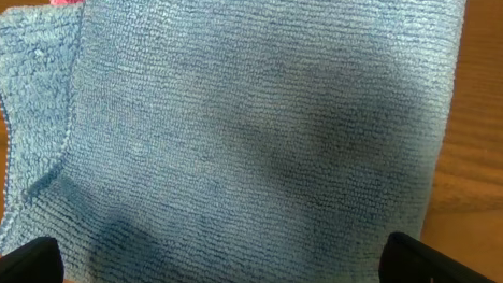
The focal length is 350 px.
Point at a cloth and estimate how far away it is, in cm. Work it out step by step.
Pixel: (243, 118)
Opposite edges: (4, 120), (446, 120)
Size in pixels = 446 − 4 = 442 px
True size ≈ 16.6 cm
Depth = focal length × true size ÷ size in pixels = 350 × 16.6 ÷ 442 = 13.1 cm
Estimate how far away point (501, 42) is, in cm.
21.6
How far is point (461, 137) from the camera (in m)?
0.191
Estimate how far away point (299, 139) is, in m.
0.124
